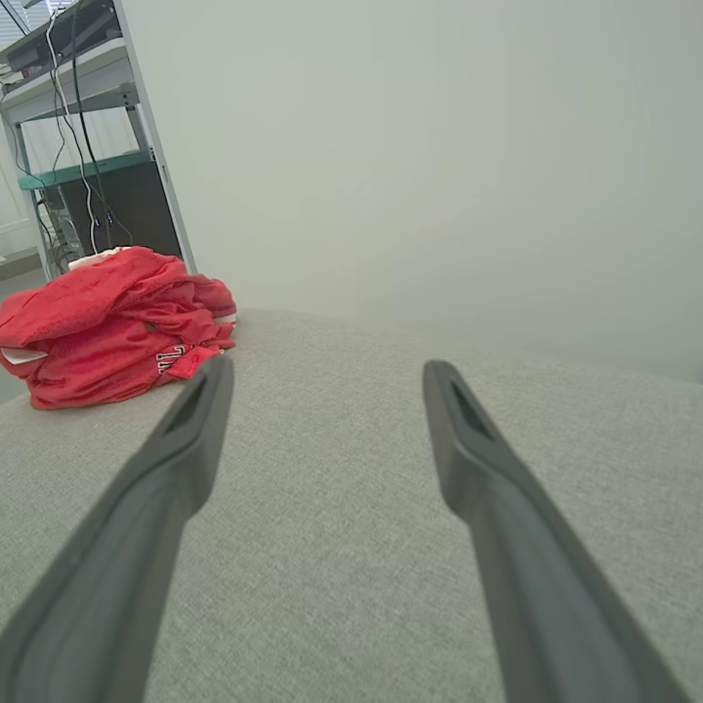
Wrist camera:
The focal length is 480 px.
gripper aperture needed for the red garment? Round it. 11 centimeters
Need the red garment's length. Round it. 20 centimeters
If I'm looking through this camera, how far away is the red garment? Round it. 39 centimeters
